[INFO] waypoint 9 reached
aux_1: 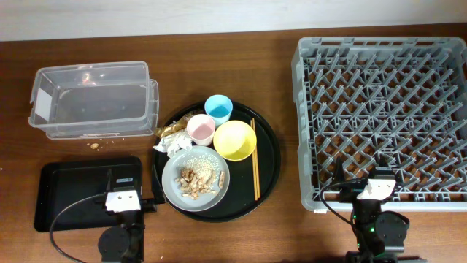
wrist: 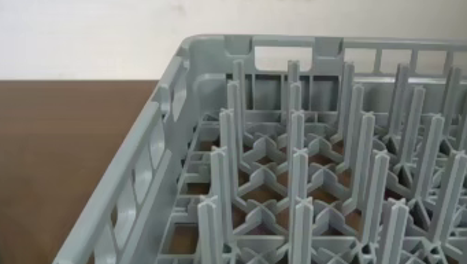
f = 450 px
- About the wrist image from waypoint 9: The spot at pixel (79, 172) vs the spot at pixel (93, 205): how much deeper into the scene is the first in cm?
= 20.8
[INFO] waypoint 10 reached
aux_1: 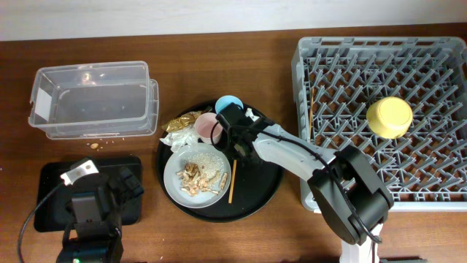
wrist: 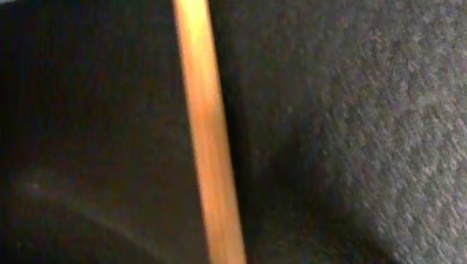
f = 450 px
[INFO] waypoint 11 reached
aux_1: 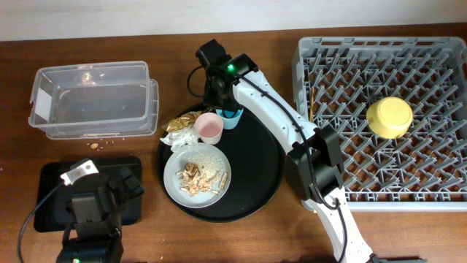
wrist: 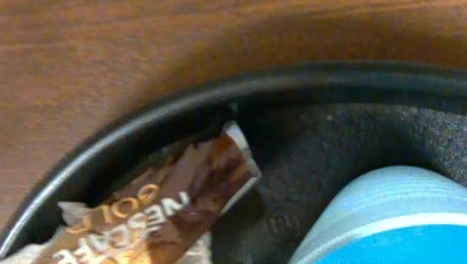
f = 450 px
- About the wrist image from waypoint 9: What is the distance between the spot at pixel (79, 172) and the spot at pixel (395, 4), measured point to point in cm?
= 44.5
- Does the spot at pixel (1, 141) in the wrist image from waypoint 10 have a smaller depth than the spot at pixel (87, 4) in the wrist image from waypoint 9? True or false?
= True.
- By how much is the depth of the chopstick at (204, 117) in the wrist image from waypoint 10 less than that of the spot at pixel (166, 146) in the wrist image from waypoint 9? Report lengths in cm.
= 26.0
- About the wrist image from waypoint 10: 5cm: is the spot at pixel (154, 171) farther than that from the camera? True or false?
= True.
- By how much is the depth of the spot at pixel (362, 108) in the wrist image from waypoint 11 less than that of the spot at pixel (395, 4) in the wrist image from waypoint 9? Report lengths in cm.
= 43.1
